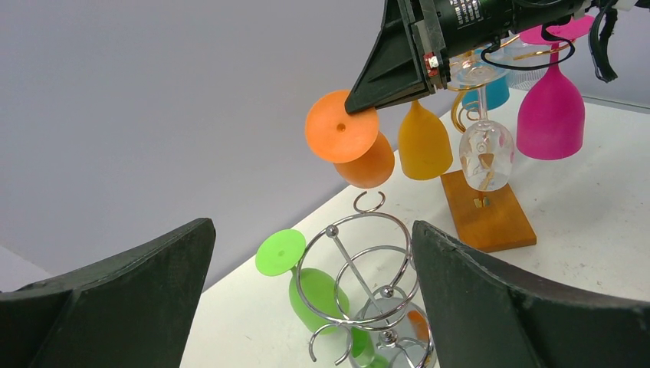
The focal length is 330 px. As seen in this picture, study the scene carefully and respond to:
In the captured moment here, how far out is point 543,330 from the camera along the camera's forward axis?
0.195ft

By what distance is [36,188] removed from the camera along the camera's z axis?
53.7cm

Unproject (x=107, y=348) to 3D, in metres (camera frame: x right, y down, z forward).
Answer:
(-0.051, 0.038, 0.078)

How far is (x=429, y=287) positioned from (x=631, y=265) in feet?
1.84

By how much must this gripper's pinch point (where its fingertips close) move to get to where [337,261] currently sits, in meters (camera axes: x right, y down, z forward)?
(0.036, 0.139, 0.553)

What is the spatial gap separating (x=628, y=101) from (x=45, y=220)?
3.942 feet

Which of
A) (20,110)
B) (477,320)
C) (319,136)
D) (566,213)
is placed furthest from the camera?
(566,213)

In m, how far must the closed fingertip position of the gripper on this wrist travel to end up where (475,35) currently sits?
0.22

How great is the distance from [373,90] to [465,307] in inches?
9.93

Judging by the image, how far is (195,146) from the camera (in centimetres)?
64.2

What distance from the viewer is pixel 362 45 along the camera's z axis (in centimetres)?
73.2

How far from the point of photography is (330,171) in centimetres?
84.0

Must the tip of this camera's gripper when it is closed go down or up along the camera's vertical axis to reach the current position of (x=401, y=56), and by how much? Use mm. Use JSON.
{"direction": "up", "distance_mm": 134}

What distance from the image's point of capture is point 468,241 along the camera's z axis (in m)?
0.60

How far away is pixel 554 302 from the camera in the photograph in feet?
0.20

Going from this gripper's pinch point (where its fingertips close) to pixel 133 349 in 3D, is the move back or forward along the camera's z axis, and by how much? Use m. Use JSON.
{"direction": "back", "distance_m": 0.062}

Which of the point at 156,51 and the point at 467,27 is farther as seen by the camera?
the point at 156,51

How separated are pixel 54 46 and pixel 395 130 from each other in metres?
0.72

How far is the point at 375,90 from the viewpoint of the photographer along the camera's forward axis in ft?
1.02

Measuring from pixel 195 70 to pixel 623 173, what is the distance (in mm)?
794

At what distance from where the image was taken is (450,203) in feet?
2.23

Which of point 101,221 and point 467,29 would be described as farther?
point 101,221

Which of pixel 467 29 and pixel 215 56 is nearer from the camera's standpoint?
pixel 467 29

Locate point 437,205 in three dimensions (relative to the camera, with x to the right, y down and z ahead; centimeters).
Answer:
(24.4, 3.8, 70.9)

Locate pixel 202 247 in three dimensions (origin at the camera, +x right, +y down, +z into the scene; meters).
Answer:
(-0.049, 0.024, 0.135)

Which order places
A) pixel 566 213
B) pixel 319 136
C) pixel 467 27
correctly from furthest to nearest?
pixel 566 213 → pixel 319 136 → pixel 467 27

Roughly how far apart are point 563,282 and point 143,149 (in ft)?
2.41
